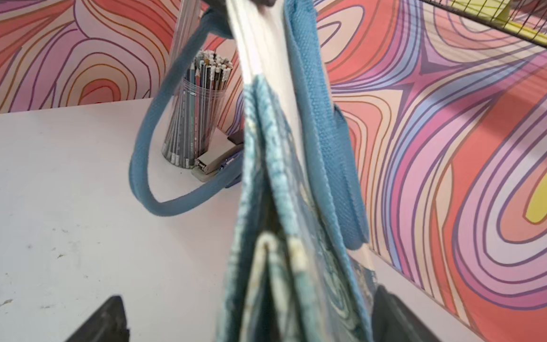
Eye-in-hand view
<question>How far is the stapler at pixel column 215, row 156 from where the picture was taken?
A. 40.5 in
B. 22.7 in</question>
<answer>B</answer>
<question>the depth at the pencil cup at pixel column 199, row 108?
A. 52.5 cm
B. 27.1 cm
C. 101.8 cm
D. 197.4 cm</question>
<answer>A</answer>
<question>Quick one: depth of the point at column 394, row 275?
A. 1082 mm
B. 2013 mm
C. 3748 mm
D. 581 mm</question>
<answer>D</answer>
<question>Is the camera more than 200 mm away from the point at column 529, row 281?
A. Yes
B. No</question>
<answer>A</answer>
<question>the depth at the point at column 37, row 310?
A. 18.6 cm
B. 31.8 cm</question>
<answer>B</answer>
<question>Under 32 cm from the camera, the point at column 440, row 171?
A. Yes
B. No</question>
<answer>B</answer>
